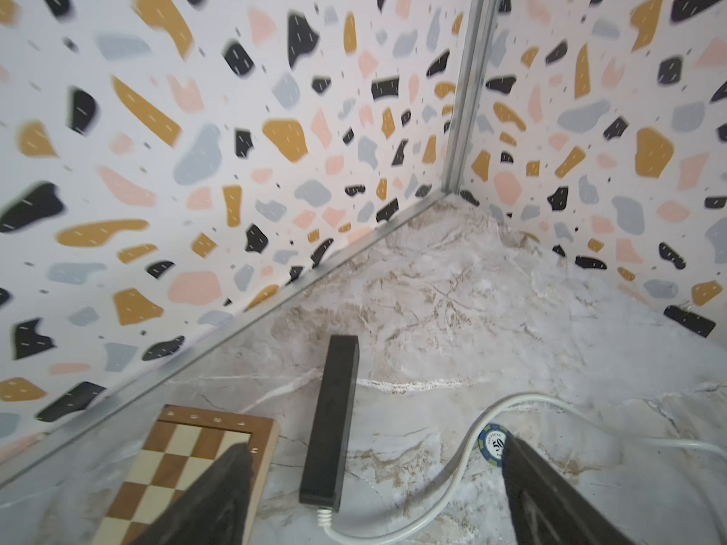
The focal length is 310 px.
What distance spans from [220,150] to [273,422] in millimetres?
274

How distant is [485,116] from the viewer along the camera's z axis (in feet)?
1.71

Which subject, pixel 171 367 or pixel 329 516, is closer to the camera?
pixel 329 516

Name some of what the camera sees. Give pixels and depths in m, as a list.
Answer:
- marble bench (467, 306): 0.431 m
- chessboard (184, 467): 0.292 m

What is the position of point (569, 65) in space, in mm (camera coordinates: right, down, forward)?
(281, -263, 410)

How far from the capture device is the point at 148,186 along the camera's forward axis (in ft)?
1.02

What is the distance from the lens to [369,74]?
409 mm

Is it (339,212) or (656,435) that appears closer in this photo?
(656,435)

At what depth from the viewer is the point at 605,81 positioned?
0.39m

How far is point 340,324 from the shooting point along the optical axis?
0.42 meters

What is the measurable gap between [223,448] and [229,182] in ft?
0.87

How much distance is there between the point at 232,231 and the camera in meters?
0.39

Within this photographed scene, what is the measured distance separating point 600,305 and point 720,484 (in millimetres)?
207

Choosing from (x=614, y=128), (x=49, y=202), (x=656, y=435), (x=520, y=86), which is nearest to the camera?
(x=49, y=202)

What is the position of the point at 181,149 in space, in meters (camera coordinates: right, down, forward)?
(-0.178, -0.113, 0.314)

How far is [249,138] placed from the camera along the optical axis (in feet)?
1.15

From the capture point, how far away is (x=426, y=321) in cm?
41.8

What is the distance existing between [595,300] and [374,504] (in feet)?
1.28
